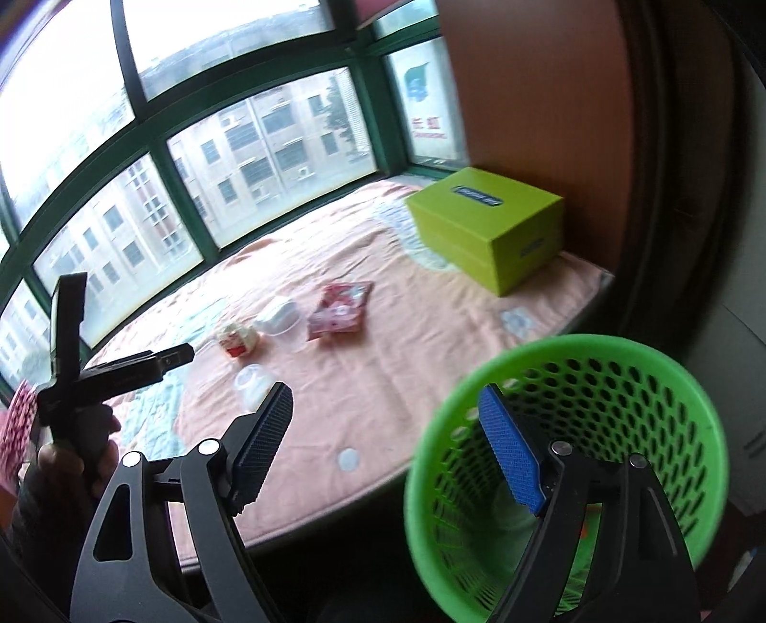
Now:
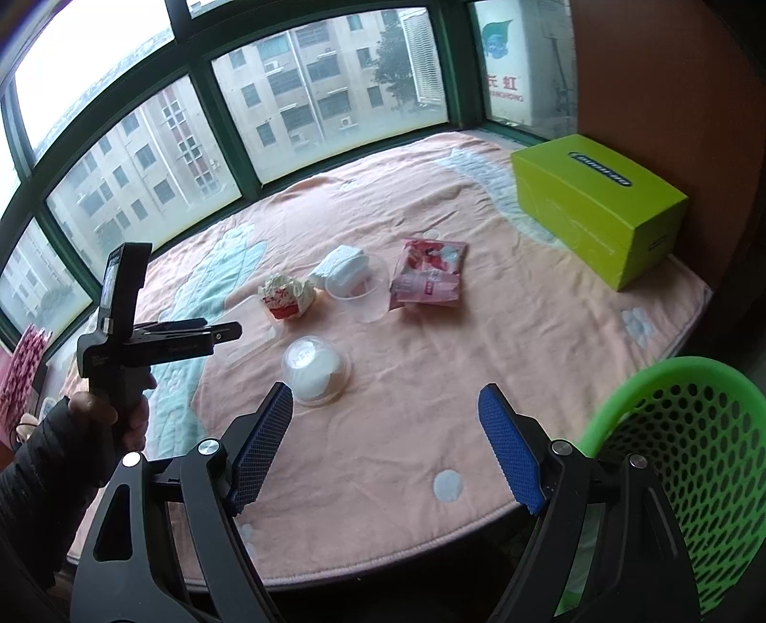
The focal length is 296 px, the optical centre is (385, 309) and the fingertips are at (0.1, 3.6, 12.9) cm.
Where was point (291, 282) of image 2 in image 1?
[239, 327]
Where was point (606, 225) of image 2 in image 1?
[474, 243]
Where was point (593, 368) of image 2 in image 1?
[468, 361]
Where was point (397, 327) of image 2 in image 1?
[316, 352]
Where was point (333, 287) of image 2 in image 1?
[269, 329]
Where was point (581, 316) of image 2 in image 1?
[460, 322]
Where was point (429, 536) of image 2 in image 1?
[337, 498]
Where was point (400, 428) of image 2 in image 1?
[316, 422]
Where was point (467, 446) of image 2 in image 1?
[362, 430]
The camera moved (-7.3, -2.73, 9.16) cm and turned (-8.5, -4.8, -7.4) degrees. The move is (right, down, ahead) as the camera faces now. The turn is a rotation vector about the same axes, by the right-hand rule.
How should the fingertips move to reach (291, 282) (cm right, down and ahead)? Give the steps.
In image 1: (239, 327)
Lens distortion: too large to triangulate
Depth by eye ≈ 32.4 cm
Right of the camera ≈ -10.7 cm
Down from the camera ≈ -3.2 cm
Offset = (right, down, depth) - fingertips = (-10.7, -3.2, 32.4) - (0.1, 3.6, 12.9) = (-10.8, -6.8, 19.5) cm
Between the fingers? no
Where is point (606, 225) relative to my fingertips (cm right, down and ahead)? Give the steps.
In image 1: (474, 243)
Lens distortion: too large to triangulate
Depth by eye ≈ 22.2 cm
Right of the camera ≈ 21.8 cm
Down from the camera ≈ -8.3 cm
Offset = (right, down, depth) - fingertips = (21.8, -8.3, 22.2) - (0.1, 3.6, 12.9) = (21.7, -11.9, 9.3) cm
Between the fingers? no
